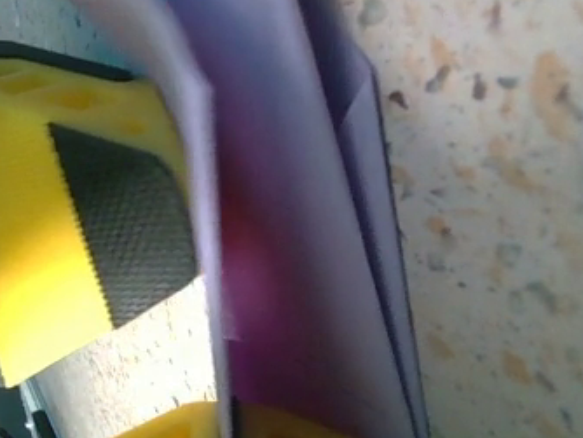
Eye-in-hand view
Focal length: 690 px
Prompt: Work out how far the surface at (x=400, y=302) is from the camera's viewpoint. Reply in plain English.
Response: It's 7.0 cm away.

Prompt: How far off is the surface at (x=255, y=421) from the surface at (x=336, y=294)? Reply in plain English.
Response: 2.1 cm or so.

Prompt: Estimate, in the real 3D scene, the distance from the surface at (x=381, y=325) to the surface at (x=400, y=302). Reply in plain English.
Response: Just about 0.4 cm.

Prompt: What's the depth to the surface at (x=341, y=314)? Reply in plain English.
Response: Roughly 7.6 cm from the viewpoint.

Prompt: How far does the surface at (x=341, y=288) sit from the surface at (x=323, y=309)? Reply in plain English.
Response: Straight line: 0.4 cm.

